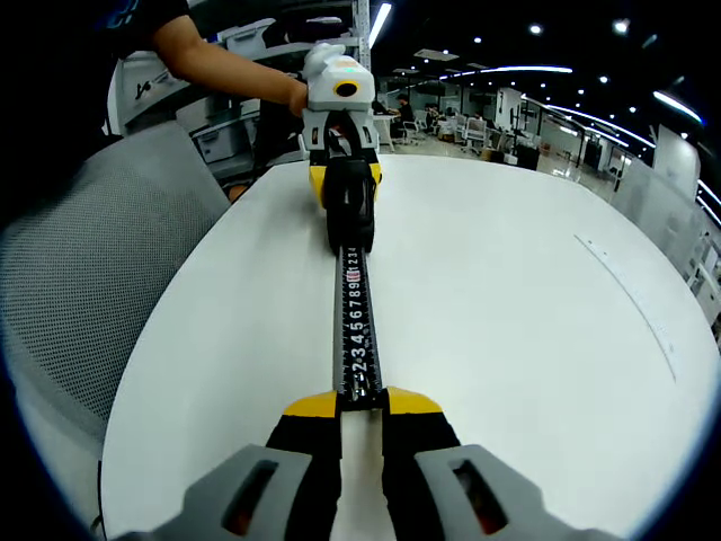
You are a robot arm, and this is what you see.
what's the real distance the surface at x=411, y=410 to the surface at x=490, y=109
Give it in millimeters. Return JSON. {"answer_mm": 6576}
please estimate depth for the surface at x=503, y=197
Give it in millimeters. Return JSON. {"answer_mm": 374}
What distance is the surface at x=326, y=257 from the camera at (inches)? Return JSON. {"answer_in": 9}
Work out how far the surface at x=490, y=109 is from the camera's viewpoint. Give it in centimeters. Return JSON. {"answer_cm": 415}
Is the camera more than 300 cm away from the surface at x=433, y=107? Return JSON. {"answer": true}
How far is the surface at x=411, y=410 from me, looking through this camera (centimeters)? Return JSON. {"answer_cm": 8}
